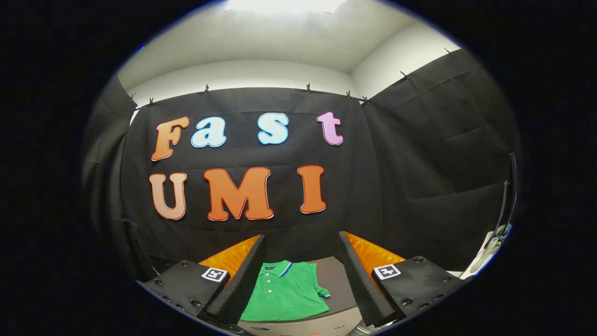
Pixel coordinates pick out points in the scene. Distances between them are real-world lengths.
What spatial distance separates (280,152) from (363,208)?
697 mm

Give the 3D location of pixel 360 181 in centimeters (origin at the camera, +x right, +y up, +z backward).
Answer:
(40.3, -8.9, -99.0)

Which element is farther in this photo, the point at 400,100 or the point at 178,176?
the point at 400,100

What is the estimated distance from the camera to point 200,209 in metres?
0.58

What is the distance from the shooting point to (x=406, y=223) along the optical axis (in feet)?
2.58

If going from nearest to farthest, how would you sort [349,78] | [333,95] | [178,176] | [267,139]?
[178,176] → [267,139] → [333,95] → [349,78]

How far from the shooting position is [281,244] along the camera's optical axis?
69.7cm

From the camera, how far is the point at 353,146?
105.4cm

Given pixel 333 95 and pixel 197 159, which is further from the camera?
pixel 333 95

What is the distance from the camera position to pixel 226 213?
62.3 centimetres

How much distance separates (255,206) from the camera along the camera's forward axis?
0.69 m

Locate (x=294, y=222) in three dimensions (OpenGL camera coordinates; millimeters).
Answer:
(-47, -322, -756)

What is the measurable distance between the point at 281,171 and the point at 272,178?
0.07 meters

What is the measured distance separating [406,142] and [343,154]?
0.49m

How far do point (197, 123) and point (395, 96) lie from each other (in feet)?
4.74

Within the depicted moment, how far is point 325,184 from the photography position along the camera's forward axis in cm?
89.4

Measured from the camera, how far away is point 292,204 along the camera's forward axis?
0.78 metres

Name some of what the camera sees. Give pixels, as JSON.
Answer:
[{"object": "green polo shirt", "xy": [287, 291]}, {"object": "dark cable", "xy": [515, 188]}]
